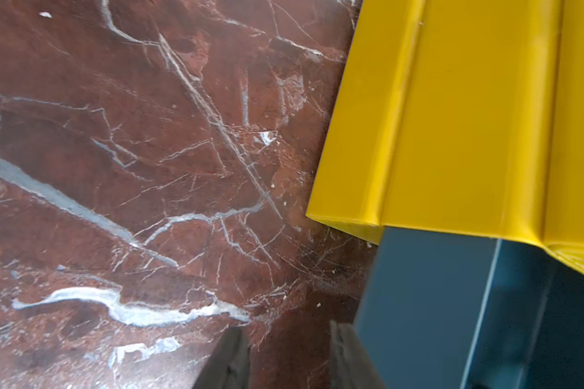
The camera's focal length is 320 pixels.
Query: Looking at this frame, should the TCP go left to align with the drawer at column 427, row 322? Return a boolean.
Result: false
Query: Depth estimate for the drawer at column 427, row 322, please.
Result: approximately 0.134 meters
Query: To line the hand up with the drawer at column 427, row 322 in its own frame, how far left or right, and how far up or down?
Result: right by 0.058 meters, down by 0.029 meters
